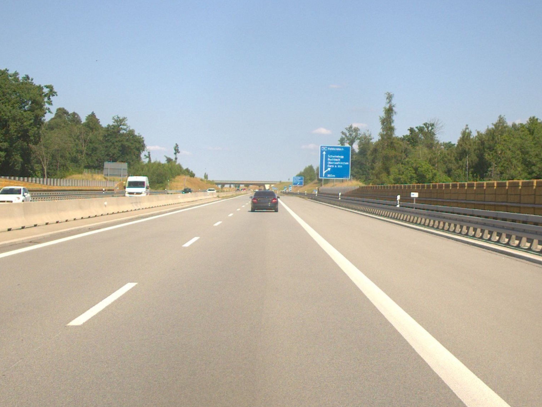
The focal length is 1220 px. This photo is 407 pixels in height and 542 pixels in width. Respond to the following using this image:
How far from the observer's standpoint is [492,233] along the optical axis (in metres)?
35.9

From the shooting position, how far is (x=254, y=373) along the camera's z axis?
1015 centimetres

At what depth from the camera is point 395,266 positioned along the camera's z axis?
931 inches

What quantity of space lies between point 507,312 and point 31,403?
7938mm

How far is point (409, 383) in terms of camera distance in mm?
9618

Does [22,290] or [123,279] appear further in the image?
[123,279]

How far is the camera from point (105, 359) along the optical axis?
35.4 feet

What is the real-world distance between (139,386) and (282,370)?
1436mm

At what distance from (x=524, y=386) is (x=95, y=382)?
335 cm

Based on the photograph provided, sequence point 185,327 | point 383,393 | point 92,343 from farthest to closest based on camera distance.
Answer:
point 185,327, point 92,343, point 383,393

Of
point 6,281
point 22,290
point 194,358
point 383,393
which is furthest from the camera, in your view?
point 6,281

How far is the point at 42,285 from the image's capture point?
721 inches

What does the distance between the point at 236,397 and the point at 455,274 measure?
1300 centimetres

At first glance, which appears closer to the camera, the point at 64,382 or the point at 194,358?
the point at 64,382

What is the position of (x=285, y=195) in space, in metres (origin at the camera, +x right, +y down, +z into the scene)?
(0.95, -0.49, 77.20)

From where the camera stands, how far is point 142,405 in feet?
28.0

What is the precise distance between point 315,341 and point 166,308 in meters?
3.59

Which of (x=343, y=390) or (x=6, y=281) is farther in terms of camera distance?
(x=6, y=281)

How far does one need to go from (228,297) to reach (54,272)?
5.26m

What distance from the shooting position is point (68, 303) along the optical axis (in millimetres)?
15773

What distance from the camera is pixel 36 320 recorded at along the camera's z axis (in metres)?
13.8

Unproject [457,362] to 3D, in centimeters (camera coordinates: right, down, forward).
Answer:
(165, 139, 1083)

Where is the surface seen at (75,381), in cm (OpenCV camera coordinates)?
(-155, 140, 966)
